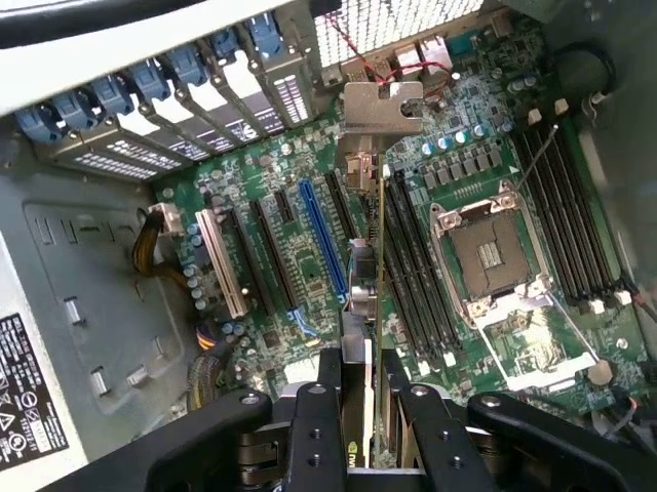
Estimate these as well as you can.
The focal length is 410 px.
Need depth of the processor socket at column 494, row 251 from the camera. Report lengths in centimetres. approximately 30.9 cm
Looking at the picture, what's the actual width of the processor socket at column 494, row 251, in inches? approximately 3.0 in
